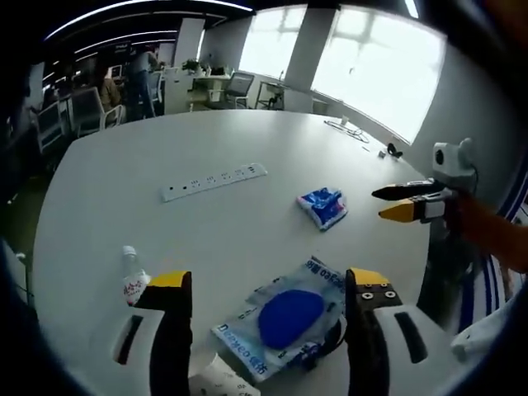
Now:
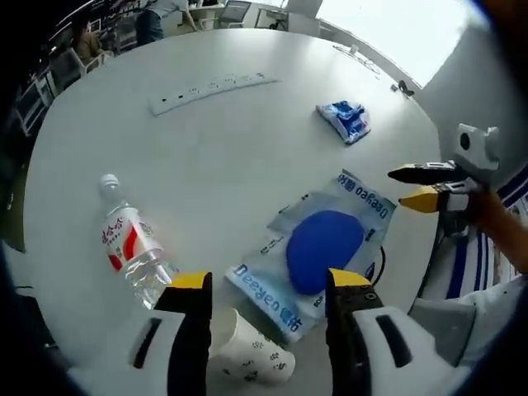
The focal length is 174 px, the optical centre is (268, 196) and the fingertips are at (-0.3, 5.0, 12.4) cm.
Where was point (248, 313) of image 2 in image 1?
[226, 358]
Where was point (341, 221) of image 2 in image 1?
[305, 297]
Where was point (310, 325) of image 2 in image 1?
[274, 371]
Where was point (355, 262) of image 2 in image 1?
[315, 327]
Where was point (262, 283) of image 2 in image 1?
[238, 338]
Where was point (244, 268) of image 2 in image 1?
[226, 326]
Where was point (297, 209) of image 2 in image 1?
[269, 289]
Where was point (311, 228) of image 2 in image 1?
[280, 303]
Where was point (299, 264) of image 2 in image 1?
[268, 327]
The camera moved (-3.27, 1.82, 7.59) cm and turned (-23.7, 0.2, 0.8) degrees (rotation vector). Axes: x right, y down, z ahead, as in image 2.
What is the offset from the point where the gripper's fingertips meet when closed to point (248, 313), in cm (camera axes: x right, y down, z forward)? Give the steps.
Match in image 1: (226, 358)
Lens distortion: too large to triangulate
Depth ≈ 15.5 cm
Right of the camera ≈ -2.2 cm
Down from the camera ≈ 12.6 cm
From the fingertips = (right, down, depth) − fingertips = (-2.2, 12.6, 15.5) − (-0.3, 5.0, 12.4) = (-1.9, 7.6, 3.1) cm
Would the fingertips close on that exact spot? no
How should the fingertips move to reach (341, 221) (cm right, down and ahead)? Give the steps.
Match in image 1: (305, 297)
Lens distortion: noticeable, but triangulation still works here
Corrected for the turn = (305, 297) rotated by (23.7, -0.2, -0.8) degrees = (300, 215)
Disparity in x = 300 − 341 = -41 px
Pixels from centre = 300 − 268 = 32 px
Depth = (focal length × move right − pixels from centre × move ahead) ÷ disparity = (174 × (-3.27) − 32 × 7.59) ÷ (-41) = (-568.98 − 242.88) ÷ (-41) = -811.86 ÷ (-41) = 19.8 cm
Right of the camera ≈ 8.8 cm
Down from the camera ≈ 3.0 cm
From the fingertips = (right, down, depth) − fingertips = (8.8, 3.0, 19.8) − (-0.3, 5.0, 12.4) = (9.1, -2.0, 7.4) cm
Would the fingertips close on that exact spot? no
